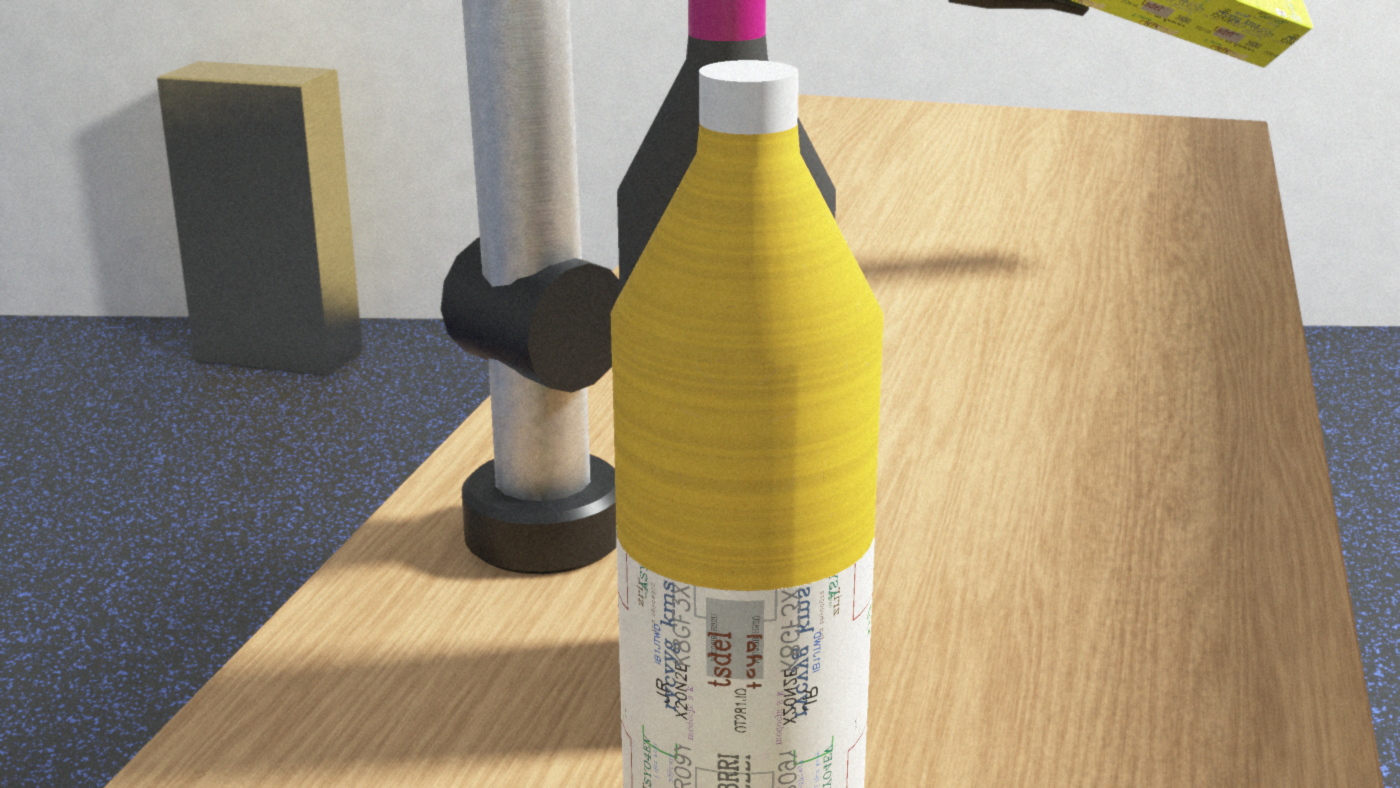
How much farther from the camera is the surface at (596, 437) than the surface at (605, 306)? Round it. Approximately 0.19 m.
What's farther from the viewpoint: the surface at (472, 251) or the bottle at (745, 465)? The surface at (472, 251).
I need to know if the surface at (522, 551) is closer than 0.4 m to the camera. No.
